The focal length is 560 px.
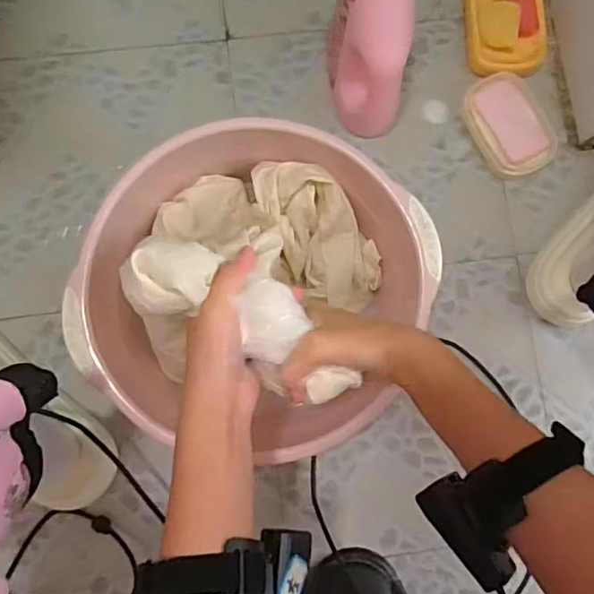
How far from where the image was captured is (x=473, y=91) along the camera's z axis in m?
0.633

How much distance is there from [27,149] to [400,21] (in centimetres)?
44.0

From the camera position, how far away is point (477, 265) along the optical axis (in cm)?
63.2

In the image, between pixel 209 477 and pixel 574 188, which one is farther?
pixel 574 188

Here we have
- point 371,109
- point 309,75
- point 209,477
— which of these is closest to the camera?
point 209,477

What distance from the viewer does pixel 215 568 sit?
330 mm

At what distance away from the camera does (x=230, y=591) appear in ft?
1.060

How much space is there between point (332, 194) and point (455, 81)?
25.0cm

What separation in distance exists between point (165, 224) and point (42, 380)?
0.214 metres

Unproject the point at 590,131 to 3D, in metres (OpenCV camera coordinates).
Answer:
(0.338, -0.190, 0.620)

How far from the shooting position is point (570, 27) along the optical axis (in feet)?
2.042

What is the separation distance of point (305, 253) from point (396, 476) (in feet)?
0.880

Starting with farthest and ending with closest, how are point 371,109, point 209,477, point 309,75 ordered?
1. point 309,75
2. point 371,109
3. point 209,477

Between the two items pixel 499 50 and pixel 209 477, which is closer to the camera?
pixel 209 477

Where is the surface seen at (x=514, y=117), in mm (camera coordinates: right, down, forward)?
(255, -210, 635)

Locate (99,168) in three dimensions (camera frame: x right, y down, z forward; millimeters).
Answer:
(-229, -149, 644)

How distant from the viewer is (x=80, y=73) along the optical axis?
2.145 feet

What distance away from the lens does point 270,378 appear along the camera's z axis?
1.399 ft

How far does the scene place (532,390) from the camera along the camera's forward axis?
624 millimetres

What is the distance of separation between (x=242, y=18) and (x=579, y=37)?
0.391m

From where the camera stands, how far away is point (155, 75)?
0.656m

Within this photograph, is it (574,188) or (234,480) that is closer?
(234,480)

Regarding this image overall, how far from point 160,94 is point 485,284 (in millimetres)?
440
